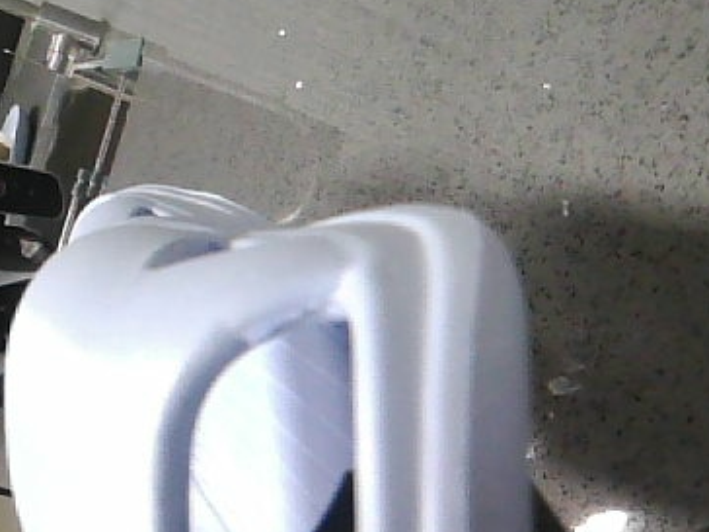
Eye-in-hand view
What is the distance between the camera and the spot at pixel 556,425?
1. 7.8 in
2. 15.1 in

2

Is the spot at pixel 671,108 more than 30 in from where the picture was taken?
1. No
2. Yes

1

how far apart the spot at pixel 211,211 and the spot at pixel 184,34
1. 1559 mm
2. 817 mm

2

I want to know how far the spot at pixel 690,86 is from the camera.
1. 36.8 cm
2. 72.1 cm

1

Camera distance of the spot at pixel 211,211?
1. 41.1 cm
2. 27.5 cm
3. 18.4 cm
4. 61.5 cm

2

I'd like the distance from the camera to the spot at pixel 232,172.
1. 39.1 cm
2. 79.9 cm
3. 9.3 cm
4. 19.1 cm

2

